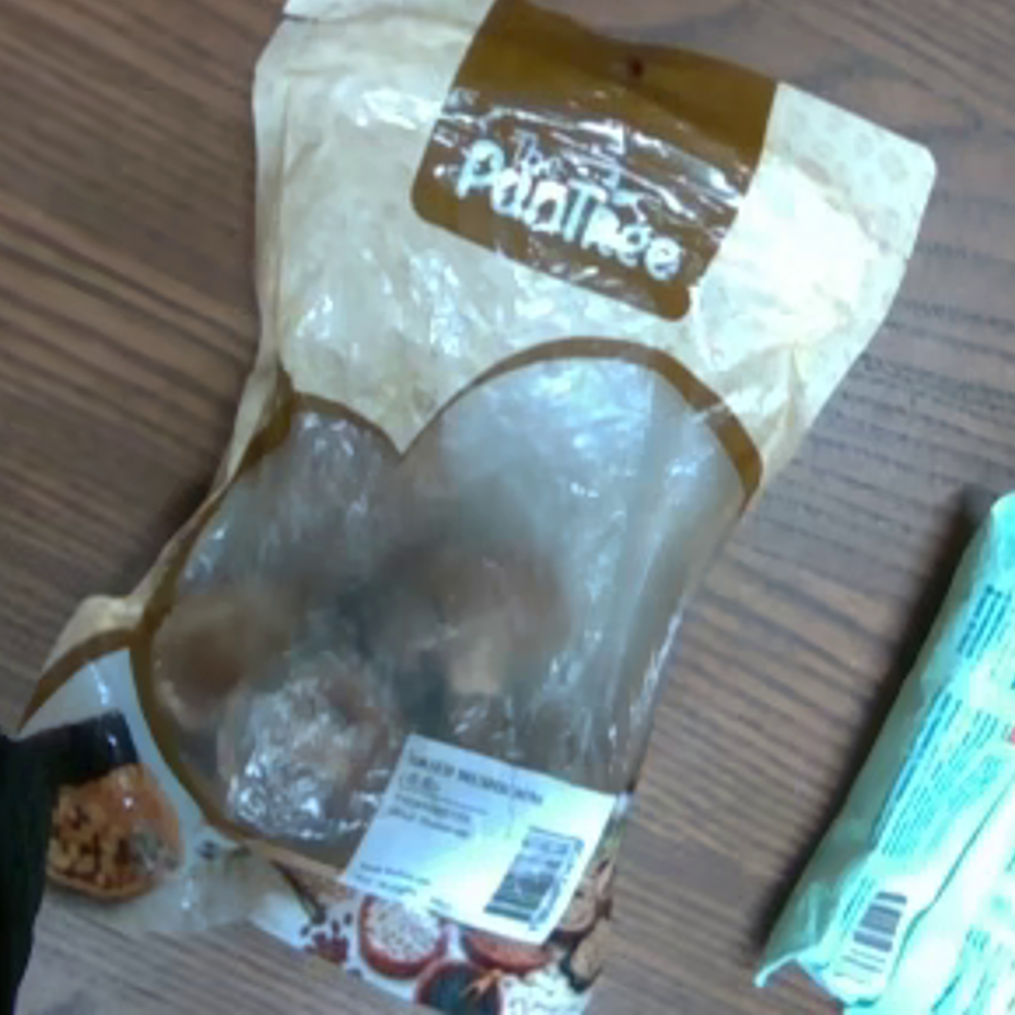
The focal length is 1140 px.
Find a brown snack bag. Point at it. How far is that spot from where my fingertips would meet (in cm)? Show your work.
Where the fingertips would meet: at (564, 789), depth: about 9.5 cm
Brown snack bag: at (589, 229), depth: about 25.2 cm
Forward = object depth - fingertip depth = 25.2 - 9.5 = 15.7 cm
Right of the fingertips: about 0.4 cm
Down from the fingertips: about -6.9 cm
Total distance = sqrt(forward^2 + right^2 + down^2) = sqrt(15.7^2 + 0.4^2 + (-6.9)^2) = 17.2 cm
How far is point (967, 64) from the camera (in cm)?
28.0
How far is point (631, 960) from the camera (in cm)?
27.6
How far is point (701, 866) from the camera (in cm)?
27.8
